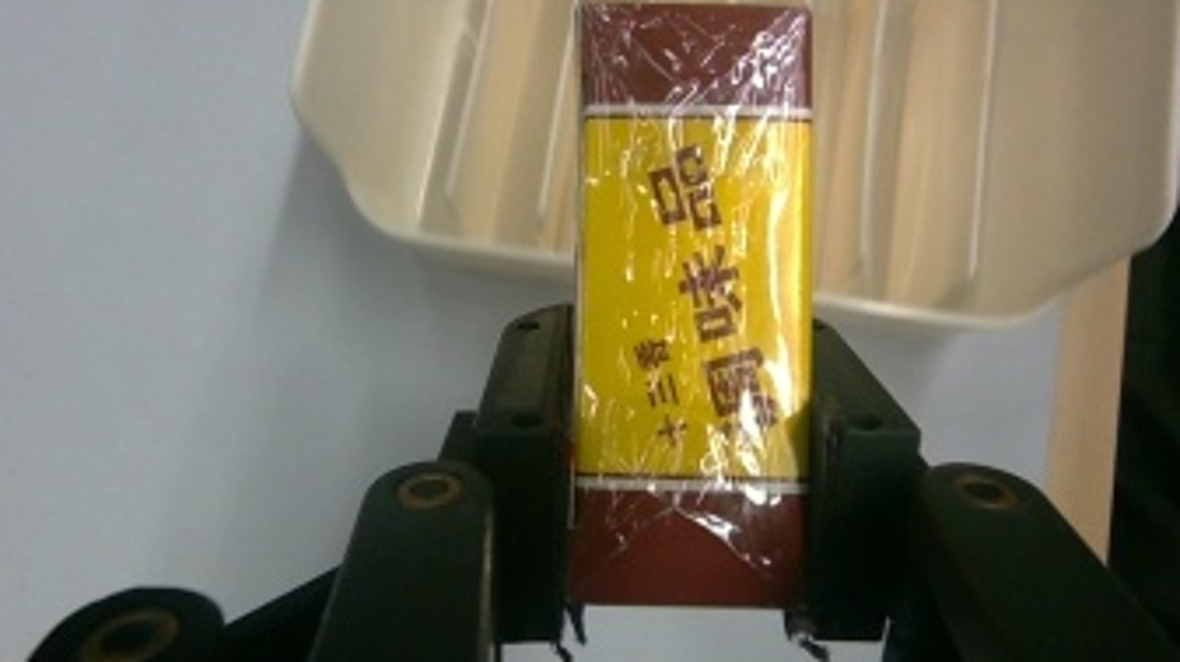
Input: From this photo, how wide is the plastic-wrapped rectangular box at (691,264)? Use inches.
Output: 1.0
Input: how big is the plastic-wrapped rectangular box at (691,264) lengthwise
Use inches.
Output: 2.6
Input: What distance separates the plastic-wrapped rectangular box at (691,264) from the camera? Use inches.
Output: 3.3
